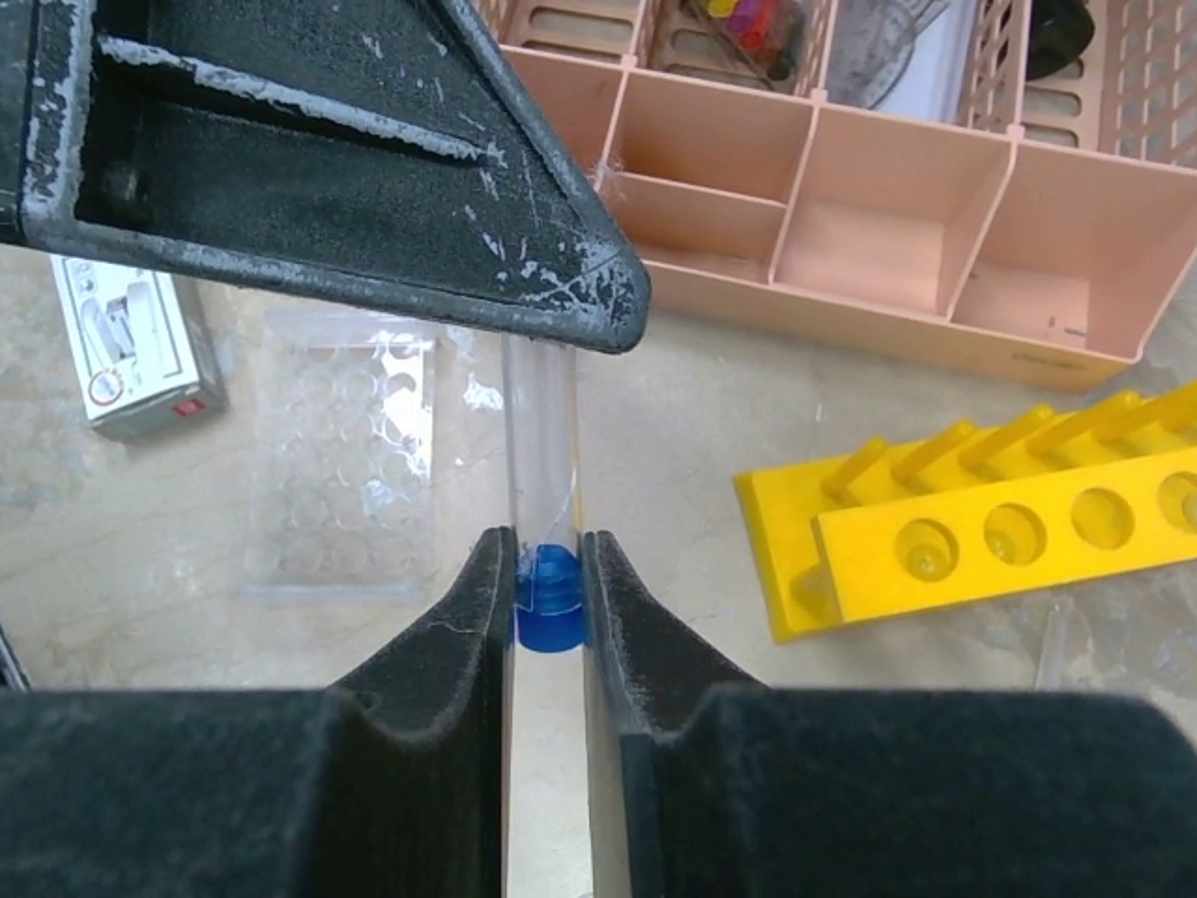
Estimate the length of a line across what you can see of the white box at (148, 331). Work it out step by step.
Real size ≈ 5.7 cm
Opposite edges: (74, 352), (198, 318)
Apparent size = √((198 − 74)² + (352 − 318)²) = 129 px
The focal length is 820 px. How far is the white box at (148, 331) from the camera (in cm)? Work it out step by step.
Distance from the camera = focal length × real size ÷ apparent size = 820 × 5.7 ÷ 129 = 36.2 cm
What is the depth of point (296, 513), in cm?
38.4
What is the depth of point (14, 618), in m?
0.376
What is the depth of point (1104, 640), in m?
0.358
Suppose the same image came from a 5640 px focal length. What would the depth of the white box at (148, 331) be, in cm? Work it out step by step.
Distance from the camera = focal length × real size ÷ apparent size = 5640 × 5.7 ÷ 129 = 249.2 cm
